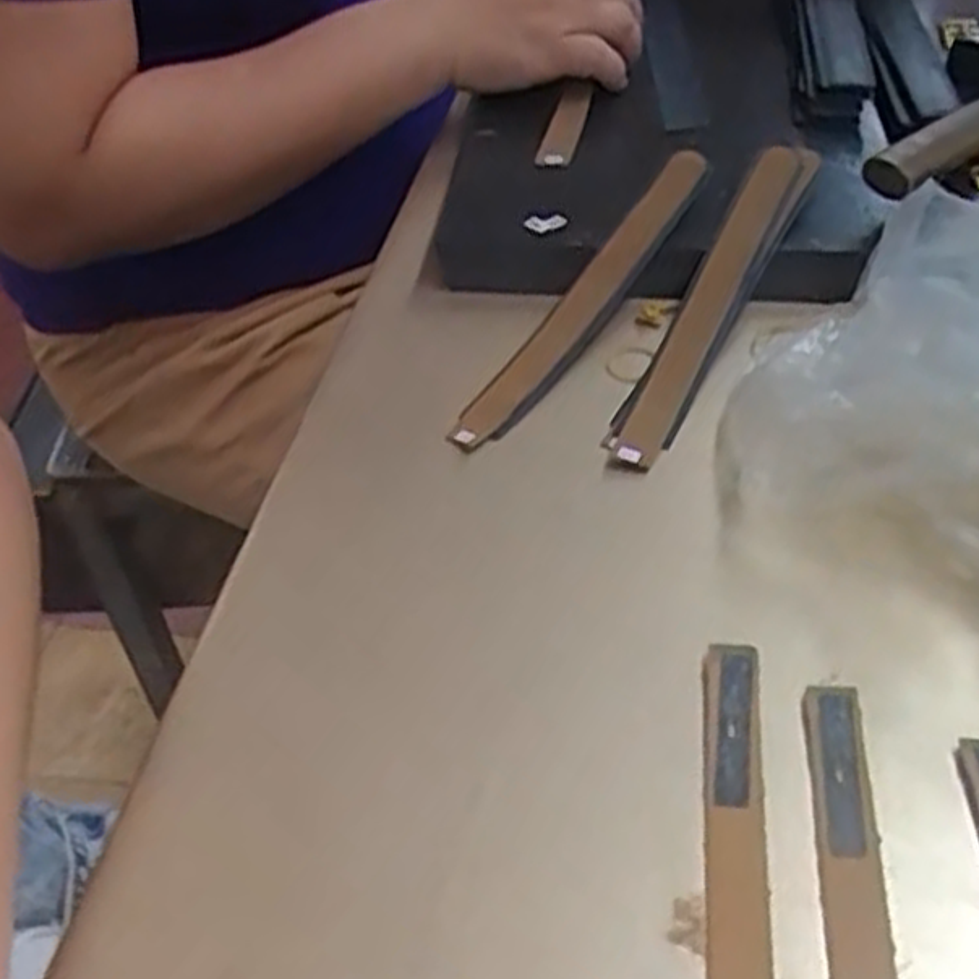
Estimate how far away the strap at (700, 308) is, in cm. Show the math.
Endpoints: (797, 147), (622, 468)
Real size ≈ 15.3 cm
Size in pixels = √((797 − 622)² + (468 − 147)²) = 366 px
Focal length ≈ 1140 px
Distance from the camera = focal length × real size / size in pixels = 1140 × 15.3 / 366 = 47.7 cm
